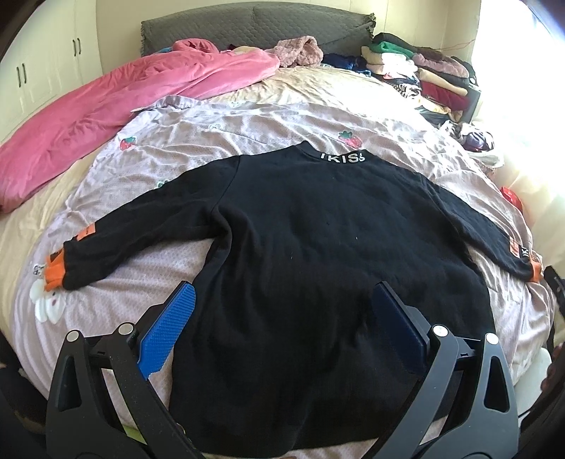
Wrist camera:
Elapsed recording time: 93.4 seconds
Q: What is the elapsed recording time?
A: 93.4 seconds
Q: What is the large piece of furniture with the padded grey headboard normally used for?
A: Sleeping or resting
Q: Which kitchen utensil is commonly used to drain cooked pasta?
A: A colander
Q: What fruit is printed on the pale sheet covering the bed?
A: Strawberries
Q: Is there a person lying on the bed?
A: No
Q: Which is the more faraway one, the pink quilt at <123, 95> or the black sweatshirt at <317, 254>? Answer in a sentence.
A: Given the pink quilt at <123, 95> and the black sweatshirt at <317, 254>, the farther one from the lens is the pink quilt.
